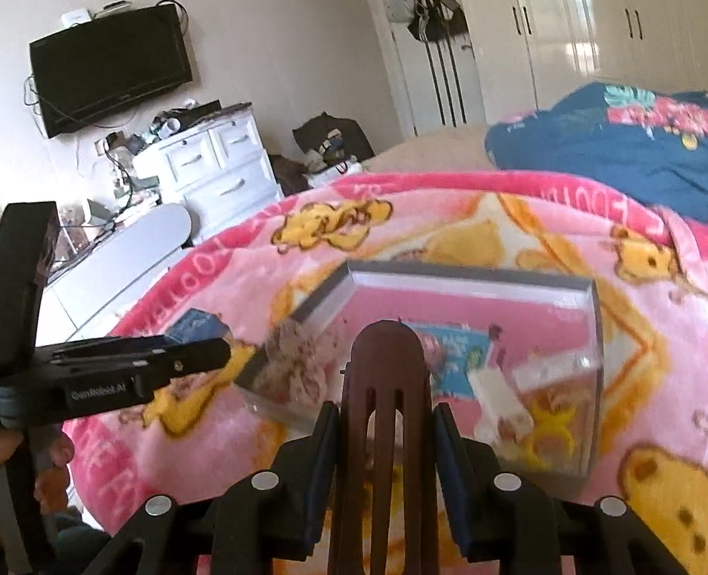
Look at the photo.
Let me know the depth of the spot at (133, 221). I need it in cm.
115.3 cm
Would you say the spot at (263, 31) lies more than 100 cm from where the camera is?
yes
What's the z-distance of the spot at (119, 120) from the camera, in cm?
126.6 cm
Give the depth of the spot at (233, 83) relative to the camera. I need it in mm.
1788 mm
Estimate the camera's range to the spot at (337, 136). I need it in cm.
217.0 cm
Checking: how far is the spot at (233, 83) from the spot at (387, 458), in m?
2.230 m
